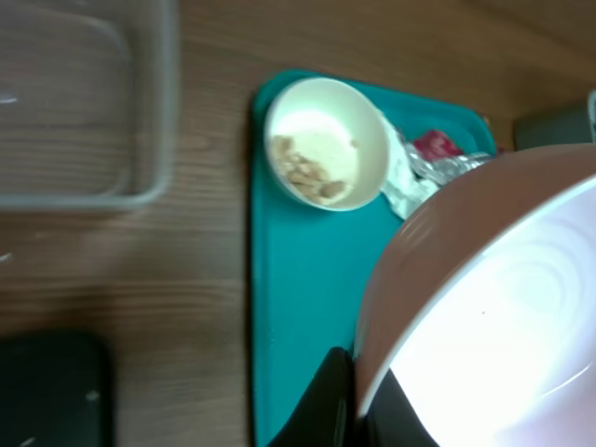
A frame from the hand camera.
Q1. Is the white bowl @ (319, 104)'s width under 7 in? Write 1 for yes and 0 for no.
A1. 1

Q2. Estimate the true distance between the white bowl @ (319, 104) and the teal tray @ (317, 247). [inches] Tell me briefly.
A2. The straight-line distance between the white bowl @ (319, 104) and the teal tray @ (317, 247) is 5.3 in.

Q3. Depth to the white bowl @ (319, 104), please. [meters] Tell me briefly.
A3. The z-distance from the camera to the white bowl @ (319, 104) is 0.379 m.

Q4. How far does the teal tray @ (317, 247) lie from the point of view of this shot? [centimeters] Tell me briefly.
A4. From the viewpoint of this photo, the teal tray @ (317, 247) is 38.2 cm away.

